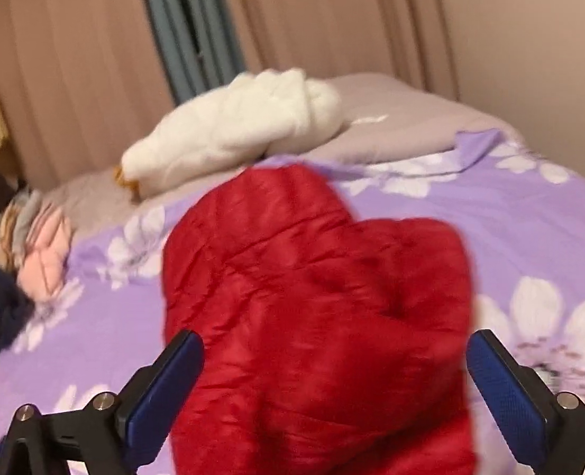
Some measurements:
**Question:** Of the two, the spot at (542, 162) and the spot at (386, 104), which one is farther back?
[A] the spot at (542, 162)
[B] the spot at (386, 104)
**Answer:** [B]

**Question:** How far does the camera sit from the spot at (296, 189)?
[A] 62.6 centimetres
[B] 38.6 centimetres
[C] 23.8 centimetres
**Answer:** [C]

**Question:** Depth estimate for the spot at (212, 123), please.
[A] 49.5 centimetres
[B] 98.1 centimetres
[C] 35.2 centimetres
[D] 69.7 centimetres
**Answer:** [D]

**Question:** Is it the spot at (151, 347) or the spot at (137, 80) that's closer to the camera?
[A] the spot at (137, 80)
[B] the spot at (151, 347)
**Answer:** [B]

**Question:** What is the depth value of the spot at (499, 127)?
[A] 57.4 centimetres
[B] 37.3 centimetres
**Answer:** [A]

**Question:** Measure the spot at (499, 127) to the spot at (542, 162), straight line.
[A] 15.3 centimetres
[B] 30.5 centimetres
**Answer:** [A]

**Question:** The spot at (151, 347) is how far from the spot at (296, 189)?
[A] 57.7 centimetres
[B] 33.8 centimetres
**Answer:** [B]

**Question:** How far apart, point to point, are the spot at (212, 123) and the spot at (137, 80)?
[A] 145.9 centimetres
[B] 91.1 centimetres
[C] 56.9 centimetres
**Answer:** [B]

